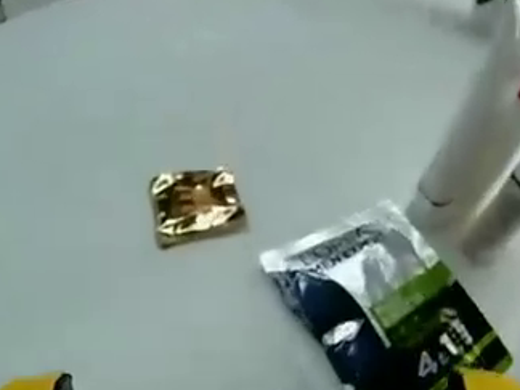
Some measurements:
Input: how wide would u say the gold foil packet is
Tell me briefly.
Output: About 6.2cm across.
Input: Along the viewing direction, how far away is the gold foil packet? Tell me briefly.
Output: Depth: 23.9cm.
